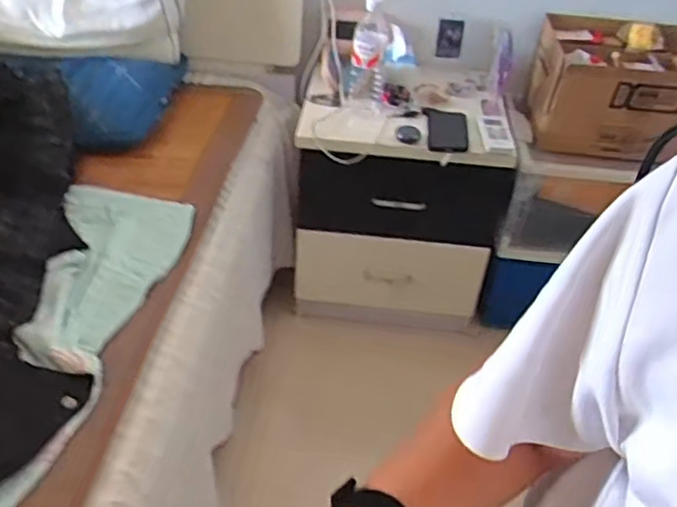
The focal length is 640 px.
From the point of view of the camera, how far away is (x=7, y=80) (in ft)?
4.04

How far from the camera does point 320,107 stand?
1356 mm

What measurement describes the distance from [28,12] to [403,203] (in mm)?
852

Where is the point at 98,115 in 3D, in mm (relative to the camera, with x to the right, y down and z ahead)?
(-455, -261, 1221)

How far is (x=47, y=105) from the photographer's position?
1.16 meters

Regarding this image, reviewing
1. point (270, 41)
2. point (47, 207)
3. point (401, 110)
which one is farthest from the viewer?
point (270, 41)

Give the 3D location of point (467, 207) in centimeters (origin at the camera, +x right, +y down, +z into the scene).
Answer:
(27.1, -9.6, 135.5)

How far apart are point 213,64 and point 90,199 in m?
0.57

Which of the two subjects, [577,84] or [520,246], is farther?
[520,246]

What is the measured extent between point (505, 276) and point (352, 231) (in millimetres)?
374

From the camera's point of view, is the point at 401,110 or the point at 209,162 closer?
the point at 209,162

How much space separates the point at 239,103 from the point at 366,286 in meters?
0.50

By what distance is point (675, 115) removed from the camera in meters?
1.29

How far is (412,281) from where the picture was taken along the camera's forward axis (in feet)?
4.83

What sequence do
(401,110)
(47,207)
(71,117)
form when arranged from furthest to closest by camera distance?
1. (401,110)
2. (71,117)
3. (47,207)

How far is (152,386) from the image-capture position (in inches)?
31.96

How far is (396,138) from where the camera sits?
50.34 inches

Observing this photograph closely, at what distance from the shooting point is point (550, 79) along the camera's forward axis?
57.78 inches

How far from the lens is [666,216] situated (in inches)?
10.49

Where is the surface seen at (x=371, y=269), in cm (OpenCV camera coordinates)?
(7.5, 3.7, 145.5)

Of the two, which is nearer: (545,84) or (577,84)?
(577,84)

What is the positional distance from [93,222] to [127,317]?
0.23 m

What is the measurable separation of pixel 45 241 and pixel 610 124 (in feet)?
3.54
